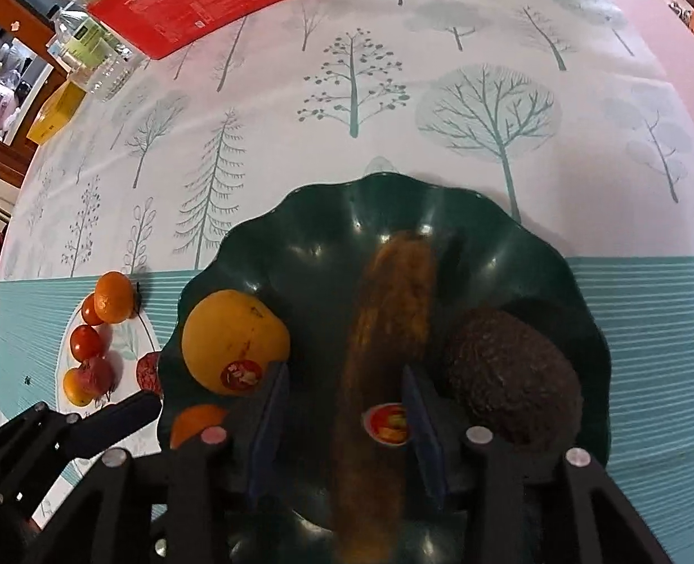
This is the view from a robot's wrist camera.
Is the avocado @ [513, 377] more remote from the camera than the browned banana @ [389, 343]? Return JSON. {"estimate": false}
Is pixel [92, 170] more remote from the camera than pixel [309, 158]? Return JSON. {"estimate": true}
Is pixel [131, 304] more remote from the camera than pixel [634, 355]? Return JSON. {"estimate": true}
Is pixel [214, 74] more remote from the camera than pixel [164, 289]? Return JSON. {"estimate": true}
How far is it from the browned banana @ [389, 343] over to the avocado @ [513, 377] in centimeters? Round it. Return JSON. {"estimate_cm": 5}
